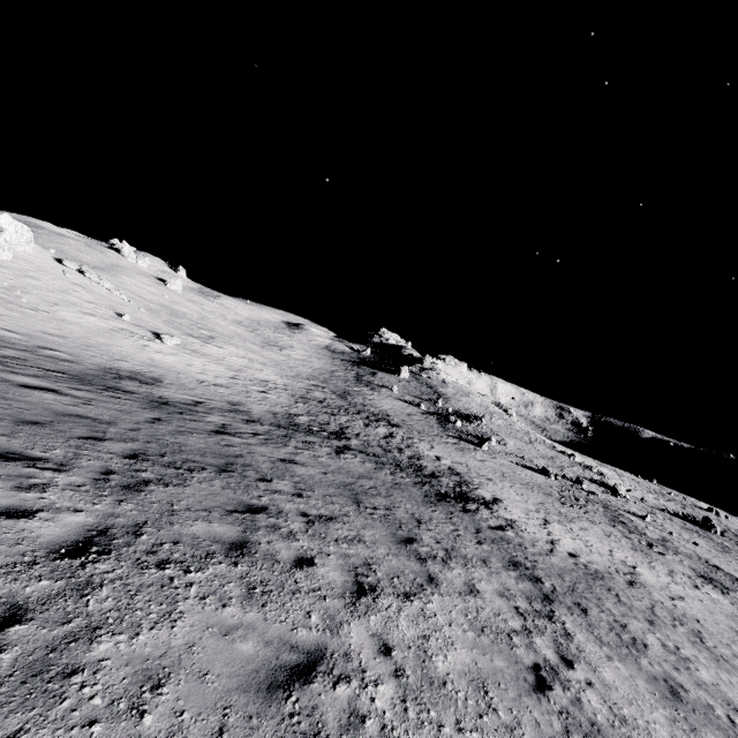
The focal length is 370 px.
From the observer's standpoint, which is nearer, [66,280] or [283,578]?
[283,578]

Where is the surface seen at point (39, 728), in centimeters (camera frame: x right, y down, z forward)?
(-230, 251, 258)

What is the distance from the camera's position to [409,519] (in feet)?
38.1

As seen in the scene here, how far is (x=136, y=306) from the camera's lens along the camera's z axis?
36.3 m

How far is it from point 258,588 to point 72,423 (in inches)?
279

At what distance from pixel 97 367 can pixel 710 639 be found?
26443 mm

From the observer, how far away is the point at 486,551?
11.5 metres

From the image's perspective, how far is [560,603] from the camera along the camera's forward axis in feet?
31.6

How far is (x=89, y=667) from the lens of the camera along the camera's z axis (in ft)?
10.3

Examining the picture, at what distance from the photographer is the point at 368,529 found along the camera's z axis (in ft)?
30.5

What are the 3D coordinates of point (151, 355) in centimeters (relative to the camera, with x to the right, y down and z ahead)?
(-1541, -94, 2616)

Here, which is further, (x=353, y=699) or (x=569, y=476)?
(x=569, y=476)

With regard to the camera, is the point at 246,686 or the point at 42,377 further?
the point at 42,377

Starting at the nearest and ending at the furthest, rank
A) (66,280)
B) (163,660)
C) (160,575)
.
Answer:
(163,660)
(160,575)
(66,280)

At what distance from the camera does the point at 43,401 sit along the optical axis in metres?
9.90

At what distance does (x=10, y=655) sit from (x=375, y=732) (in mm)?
3278

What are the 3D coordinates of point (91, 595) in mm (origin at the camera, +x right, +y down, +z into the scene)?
(-2942, 2403, 3914)

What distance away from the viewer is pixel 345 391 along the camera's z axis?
2105 inches

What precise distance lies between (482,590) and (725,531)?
214 ft

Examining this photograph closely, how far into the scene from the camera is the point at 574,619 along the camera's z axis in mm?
8953

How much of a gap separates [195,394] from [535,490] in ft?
86.7

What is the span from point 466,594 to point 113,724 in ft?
22.1

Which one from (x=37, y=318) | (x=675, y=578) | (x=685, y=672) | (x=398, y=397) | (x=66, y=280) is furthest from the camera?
(x=398, y=397)
